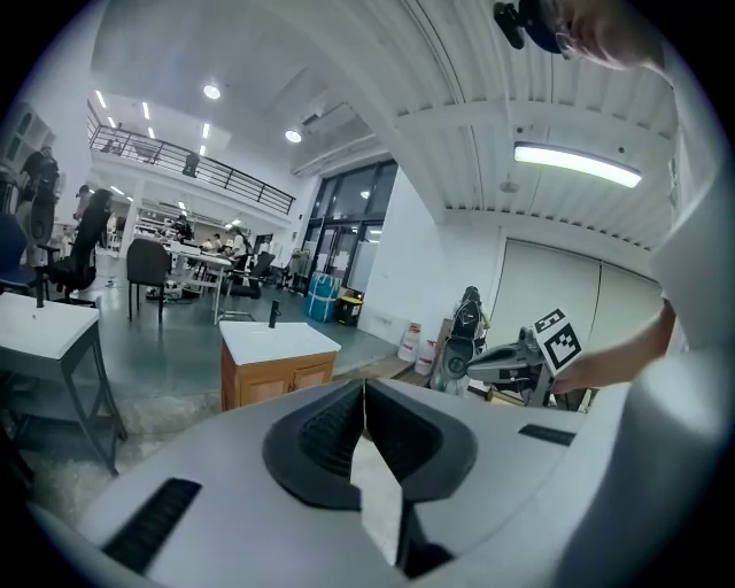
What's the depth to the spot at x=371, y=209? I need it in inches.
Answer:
That's 167.4 in.
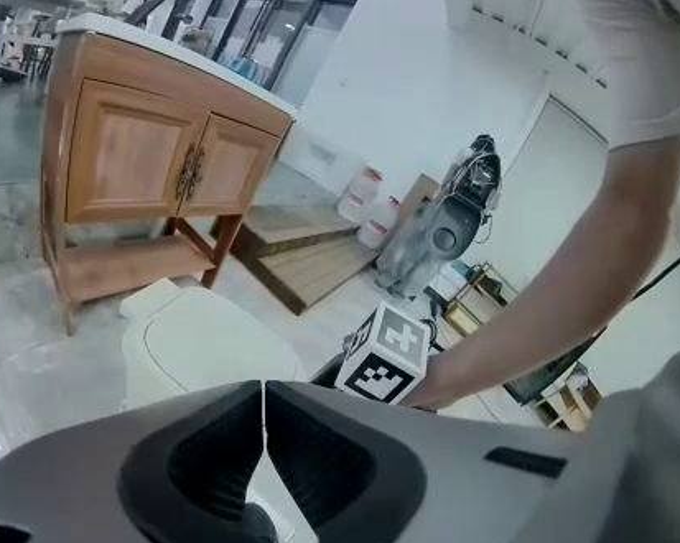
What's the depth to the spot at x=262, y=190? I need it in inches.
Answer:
That's 66.2 in.
